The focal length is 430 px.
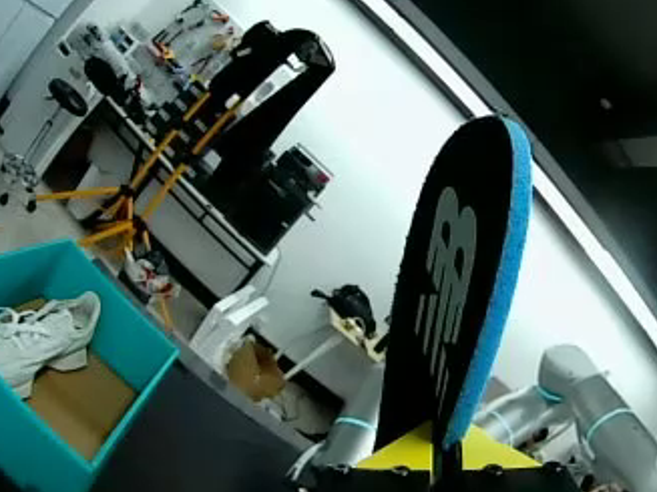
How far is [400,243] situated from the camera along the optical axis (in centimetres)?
319.8

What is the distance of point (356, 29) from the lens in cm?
307.7

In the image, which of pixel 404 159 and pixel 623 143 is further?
pixel 404 159

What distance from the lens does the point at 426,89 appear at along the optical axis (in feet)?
10.26

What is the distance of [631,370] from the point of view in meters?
3.37

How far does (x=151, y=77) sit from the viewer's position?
2992 millimetres

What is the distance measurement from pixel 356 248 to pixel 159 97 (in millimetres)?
1965

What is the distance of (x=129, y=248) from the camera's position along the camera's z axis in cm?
231.0

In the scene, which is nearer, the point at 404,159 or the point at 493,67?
the point at 493,67

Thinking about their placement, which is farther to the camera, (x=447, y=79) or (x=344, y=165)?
(x=344, y=165)

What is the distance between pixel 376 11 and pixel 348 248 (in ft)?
5.85

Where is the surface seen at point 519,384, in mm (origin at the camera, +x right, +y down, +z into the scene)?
(1629, 1237, 3317)

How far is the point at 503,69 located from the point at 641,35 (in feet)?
3.50

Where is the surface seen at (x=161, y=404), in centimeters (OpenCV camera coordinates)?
(-34.7, 29.7, 75.6)

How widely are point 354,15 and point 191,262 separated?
7.531 feet

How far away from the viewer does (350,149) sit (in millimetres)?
3129

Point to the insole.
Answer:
(455,292)

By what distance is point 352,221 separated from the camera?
3.17 m
